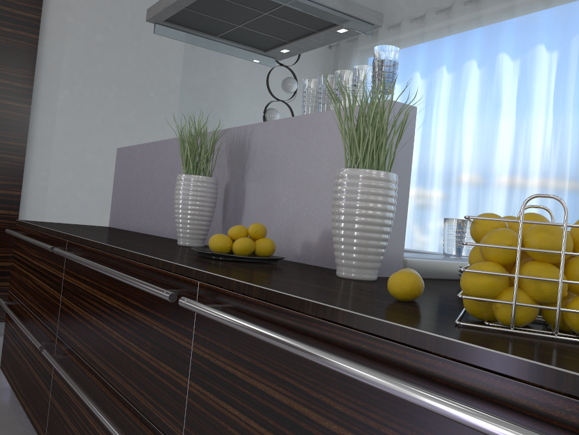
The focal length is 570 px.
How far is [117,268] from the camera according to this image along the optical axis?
158cm

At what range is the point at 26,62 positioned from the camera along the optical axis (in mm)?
4008

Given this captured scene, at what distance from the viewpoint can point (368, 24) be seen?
2.90 meters

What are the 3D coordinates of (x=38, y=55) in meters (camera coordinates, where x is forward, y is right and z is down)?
(4.10, -1.79, -1.15)

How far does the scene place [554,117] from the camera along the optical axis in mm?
4186

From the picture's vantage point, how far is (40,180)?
415 centimetres

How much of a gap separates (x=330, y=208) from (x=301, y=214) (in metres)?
0.14

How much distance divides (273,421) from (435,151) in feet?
15.1

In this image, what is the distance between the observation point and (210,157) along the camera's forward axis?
2.00 m

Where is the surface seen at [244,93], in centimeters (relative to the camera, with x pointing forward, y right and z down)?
(603, -47, -131)

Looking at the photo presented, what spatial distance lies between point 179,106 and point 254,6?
2.90 metres

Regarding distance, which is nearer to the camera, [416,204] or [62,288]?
[62,288]

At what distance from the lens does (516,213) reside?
4.43 meters

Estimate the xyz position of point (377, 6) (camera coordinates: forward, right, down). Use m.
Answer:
(6.10, 0.95, -2.27)

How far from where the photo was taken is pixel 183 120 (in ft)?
18.6

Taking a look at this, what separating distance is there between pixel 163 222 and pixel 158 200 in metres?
0.13

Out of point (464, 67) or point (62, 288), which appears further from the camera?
point (464, 67)

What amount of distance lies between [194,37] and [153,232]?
134 cm

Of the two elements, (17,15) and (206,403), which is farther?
(17,15)

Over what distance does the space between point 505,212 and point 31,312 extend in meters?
3.47

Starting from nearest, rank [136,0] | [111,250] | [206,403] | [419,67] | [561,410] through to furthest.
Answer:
[561,410] < [206,403] < [111,250] < [136,0] < [419,67]

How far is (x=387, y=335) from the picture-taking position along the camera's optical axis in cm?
70

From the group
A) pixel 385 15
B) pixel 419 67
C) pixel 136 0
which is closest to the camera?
pixel 136 0
